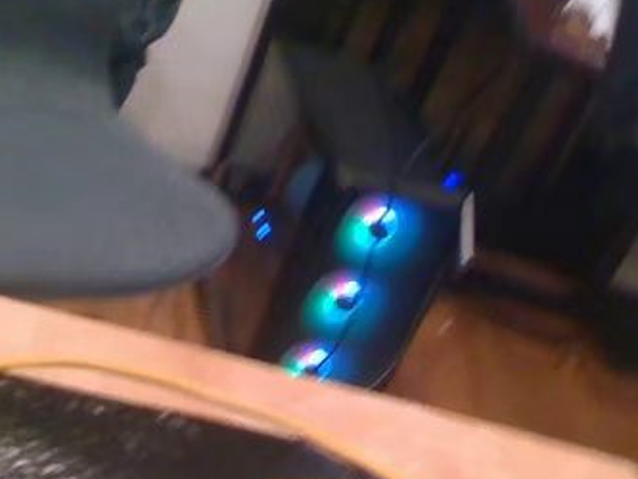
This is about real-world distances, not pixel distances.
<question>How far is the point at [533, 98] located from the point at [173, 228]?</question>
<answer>The distance is about 0.59 m.</answer>
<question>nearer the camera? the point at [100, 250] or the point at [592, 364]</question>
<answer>I'd say the point at [100, 250].</answer>
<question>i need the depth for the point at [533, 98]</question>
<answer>Close to 1.66 m.</answer>
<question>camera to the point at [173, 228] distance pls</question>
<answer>1.34 m.</answer>
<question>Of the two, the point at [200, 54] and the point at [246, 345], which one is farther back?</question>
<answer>the point at [200, 54]</answer>
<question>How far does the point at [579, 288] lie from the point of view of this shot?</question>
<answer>Depth: 2.51 m.</answer>
